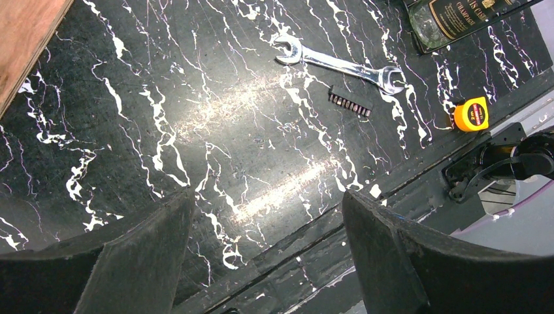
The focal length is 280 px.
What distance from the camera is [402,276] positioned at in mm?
83

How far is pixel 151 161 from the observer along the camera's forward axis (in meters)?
0.380

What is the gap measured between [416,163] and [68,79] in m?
0.535

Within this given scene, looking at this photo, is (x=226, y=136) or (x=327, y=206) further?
(x=327, y=206)

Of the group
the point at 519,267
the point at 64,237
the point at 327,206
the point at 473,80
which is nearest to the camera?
the point at 519,267

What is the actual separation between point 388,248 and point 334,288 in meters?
0.390

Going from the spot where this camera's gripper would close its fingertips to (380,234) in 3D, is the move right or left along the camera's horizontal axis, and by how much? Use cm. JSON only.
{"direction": "right", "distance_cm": 4.0}

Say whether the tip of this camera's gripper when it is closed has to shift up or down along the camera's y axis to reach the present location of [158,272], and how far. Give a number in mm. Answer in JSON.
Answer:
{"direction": "down", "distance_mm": 23}

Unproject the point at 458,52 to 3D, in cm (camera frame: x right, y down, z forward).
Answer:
(33.9, -19.6, 50.8)

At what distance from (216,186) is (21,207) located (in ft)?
0.779

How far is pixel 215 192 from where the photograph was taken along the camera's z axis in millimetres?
400

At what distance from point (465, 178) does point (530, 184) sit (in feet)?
0.551

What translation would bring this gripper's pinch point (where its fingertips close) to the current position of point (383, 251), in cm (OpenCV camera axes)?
(4.1, 1.4, -5.3)

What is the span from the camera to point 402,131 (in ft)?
1.562

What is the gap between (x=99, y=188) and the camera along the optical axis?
0.364m

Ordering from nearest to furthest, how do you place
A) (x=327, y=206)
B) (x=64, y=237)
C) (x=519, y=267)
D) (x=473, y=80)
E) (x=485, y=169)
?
1. (x=519, y=267)
2. (x=64, y=237)
3. (x=327, y=206)
4. (x=485, y=169)
5. (x=473, y=80)

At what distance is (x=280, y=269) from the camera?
422mm

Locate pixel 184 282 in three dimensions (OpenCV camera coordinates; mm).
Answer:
(-120, 169, 387)

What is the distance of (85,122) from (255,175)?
23.5 centimetres

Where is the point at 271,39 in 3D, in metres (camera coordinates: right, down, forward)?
(-0.001, -0.180, 0.423)

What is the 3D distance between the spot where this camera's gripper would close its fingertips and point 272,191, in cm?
27.2

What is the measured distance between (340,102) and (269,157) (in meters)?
0.143

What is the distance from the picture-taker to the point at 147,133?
380 mm

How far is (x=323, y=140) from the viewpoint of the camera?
17.36 inches

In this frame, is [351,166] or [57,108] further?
[351,166]

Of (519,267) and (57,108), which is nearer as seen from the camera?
(519,267)

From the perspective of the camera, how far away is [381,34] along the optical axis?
1.540ft
